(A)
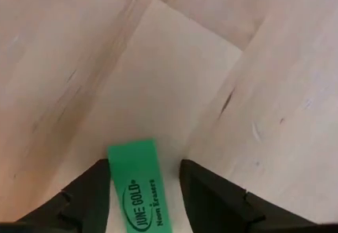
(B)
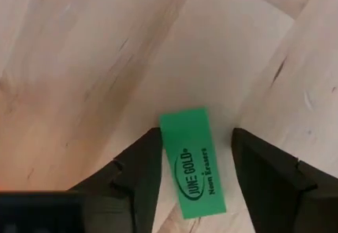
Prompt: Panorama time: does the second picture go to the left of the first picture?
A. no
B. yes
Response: B

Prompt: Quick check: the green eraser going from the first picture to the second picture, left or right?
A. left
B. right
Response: B

